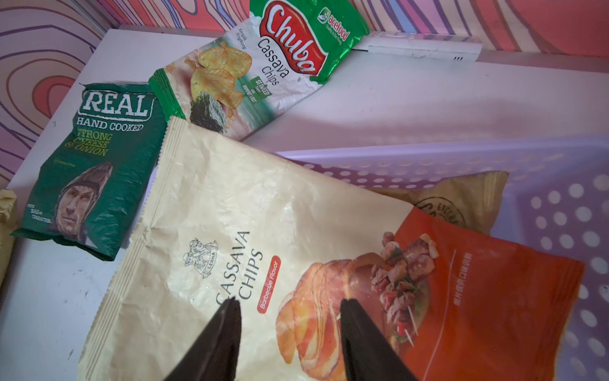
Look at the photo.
How far sideways, vertically and forward or back is the tan bag located at (464, 199) from the tool tip?
A: 5.1 in right, then 0.3 in up, then 3.3 in forward
B: 5.1 in left, then 0.3 in up, then 3.3 in forward
A: 5.1 in right, then 0.3 in up, then 3.3 in forward
The cream-orange Cassava Chips bag located at (257, 230): left or right of the hand?
A: right
B: left
B: left
How far past the fingertips, in the pointing direction, is the cream-orange Cassava Chips bag located at (257, 230)?
A: 2.8 in
B: 1.5 in
C: 9.0 in
D: 5.0 in
A: 2.8 in
